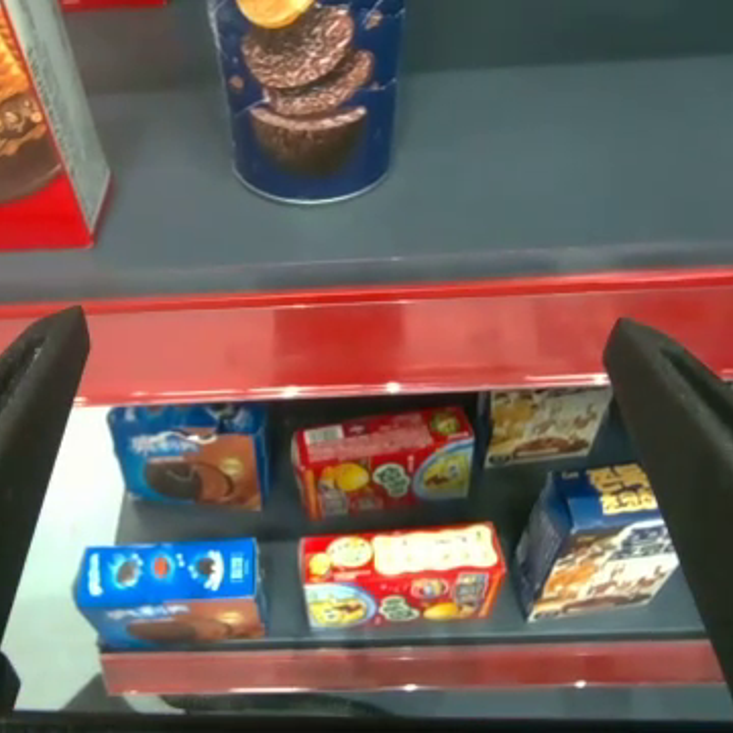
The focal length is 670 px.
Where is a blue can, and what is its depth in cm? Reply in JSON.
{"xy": [308, 51], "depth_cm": 22.1}
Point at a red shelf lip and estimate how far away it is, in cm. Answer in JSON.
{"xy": [581, 662], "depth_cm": 52.8}
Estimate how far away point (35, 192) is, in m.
0.240
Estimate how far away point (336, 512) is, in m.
0.592
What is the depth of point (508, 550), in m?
0.559
